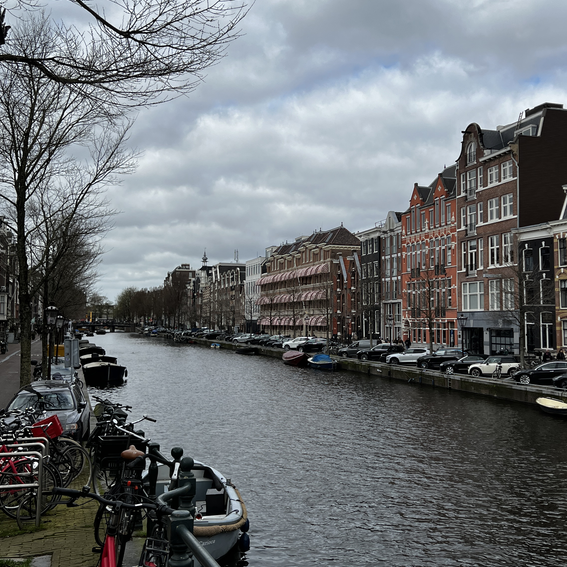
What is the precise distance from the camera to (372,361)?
61873 millimetres

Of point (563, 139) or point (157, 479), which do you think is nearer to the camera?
point (157, 479)

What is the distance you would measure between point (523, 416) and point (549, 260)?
2408 centimetres

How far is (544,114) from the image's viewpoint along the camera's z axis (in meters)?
58.6

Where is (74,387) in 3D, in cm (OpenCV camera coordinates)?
(-654, 327, 2240)

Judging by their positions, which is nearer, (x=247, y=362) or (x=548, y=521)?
(x=548, y=521)

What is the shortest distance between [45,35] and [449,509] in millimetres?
14317

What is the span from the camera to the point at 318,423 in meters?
31.6

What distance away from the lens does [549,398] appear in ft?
110

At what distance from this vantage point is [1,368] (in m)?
51.0

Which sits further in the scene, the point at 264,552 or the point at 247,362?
the point at 247,362

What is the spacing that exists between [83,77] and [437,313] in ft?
207

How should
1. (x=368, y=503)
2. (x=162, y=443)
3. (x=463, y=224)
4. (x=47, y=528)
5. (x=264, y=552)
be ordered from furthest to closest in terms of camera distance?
(x=463, y=224), (x=162, y=443), (x=368, y=503), (x=264, y=552), (x=47, y=528)

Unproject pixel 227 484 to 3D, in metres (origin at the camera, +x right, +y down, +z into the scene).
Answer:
(-1.15, 4.19, 14.83)

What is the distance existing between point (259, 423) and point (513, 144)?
38.7 metres

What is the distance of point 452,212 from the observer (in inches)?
2777

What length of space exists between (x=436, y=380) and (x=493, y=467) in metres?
25.5

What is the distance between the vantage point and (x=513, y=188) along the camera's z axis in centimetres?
5892

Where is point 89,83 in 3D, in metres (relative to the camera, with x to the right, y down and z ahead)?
(-2.35, -2.43, 8.53)

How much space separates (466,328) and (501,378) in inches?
785

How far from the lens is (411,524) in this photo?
16.0 meters

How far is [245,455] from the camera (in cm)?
2409

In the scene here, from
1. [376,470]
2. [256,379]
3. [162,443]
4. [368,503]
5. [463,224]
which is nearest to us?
[368,503]
